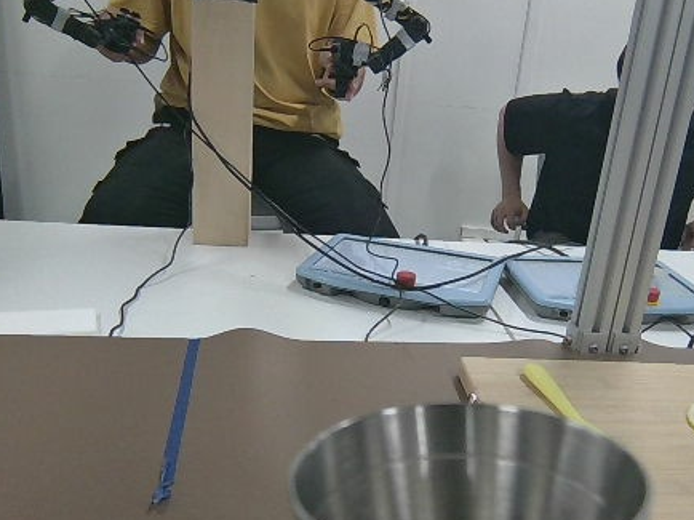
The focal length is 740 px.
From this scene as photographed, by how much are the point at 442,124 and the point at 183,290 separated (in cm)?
169.2

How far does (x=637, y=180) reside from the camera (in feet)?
2.168

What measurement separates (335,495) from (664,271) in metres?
1.197

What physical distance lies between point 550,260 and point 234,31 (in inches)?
25.04

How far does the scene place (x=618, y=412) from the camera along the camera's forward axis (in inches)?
22.87

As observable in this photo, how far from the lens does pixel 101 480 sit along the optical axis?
0.489 metres

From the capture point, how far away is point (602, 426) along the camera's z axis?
21.93 inches

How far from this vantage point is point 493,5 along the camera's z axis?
2.487 meters

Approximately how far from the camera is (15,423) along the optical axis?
547 mm

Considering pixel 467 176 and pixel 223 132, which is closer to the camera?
pixel 223 132

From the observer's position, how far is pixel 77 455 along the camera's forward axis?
0.515 m

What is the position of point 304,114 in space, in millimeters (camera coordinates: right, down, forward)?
(-93, -322, 1679)

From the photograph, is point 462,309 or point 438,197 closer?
point 462,309

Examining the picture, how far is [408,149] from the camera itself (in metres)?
2.615

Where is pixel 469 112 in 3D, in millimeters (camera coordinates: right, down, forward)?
(426, -511, 2597)

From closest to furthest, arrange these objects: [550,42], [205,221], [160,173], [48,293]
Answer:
[48,293] < [205,221] < [160,173] < [550,42]

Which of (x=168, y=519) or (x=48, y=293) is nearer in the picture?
(x=168, y=519)

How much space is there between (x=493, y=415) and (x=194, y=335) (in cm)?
79.9

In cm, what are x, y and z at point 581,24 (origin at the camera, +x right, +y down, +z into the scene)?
(79.9, -80.1, 254.2)

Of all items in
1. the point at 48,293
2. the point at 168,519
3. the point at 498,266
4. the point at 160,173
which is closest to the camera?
the point at 168,519

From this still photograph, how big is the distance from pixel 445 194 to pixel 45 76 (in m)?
1.350

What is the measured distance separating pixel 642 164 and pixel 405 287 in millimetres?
460

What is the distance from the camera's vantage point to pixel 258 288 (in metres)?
1.113
